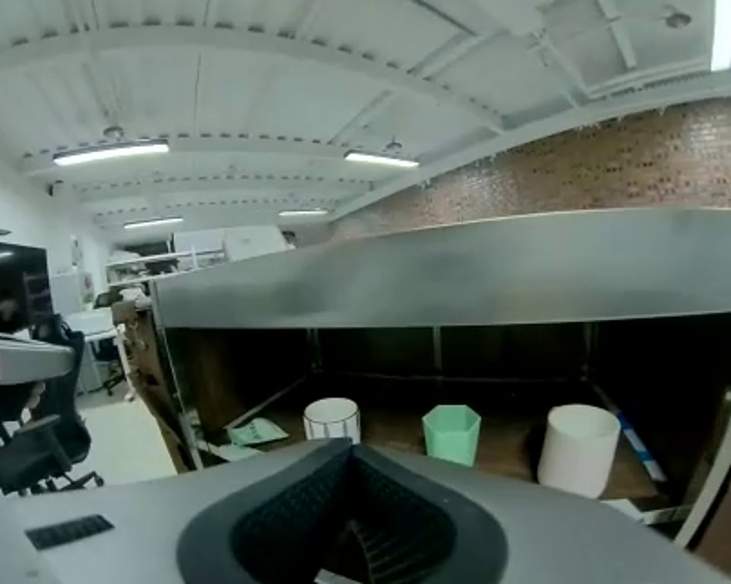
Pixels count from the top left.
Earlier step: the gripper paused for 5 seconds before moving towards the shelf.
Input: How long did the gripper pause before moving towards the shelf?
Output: 5 seconds
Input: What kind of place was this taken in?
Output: An indoor office or workshop space
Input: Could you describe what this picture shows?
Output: A wide-angle view from a gripper facing a low shelf that holds three cup-like containers, with a bright office-like room and a brick wall behind.
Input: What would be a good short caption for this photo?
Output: Gripper approaching a shelf of containers
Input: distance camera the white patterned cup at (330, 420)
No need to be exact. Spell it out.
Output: thirty-four centimetres
